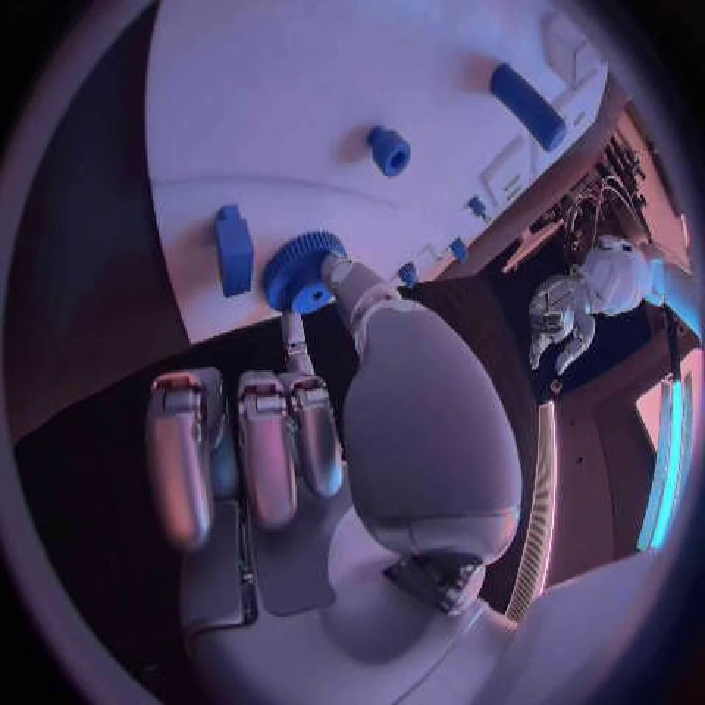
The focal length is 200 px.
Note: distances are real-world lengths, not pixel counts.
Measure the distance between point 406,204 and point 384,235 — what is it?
30mm

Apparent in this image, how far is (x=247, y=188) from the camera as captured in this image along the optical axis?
0.205 feet

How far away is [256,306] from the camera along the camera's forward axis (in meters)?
0.14

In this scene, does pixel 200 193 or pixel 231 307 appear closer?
pixel 200 193

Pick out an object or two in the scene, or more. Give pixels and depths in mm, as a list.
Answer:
- short blue peg [389,152]: 58 mm
- blue toothed gear [303,269]: 119 mm
- small blue block [234,248]: 63 mm

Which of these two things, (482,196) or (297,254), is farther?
(482,196)

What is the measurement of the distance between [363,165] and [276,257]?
63mm

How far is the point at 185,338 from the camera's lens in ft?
0.40

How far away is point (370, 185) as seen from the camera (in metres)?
0.09

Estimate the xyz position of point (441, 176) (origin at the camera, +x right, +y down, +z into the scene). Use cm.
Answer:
(6.6, -9.9, 11.0)

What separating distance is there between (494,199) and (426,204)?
127mm

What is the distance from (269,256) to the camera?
0.348ft

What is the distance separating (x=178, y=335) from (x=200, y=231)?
83 millimetres

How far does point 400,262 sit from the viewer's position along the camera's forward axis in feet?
0.70

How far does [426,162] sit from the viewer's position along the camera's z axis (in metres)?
0.09

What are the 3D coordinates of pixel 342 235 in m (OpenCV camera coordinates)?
(-0.003, -0.063, 0.126)

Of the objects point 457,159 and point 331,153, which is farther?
point 457,159

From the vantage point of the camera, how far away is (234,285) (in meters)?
0.07
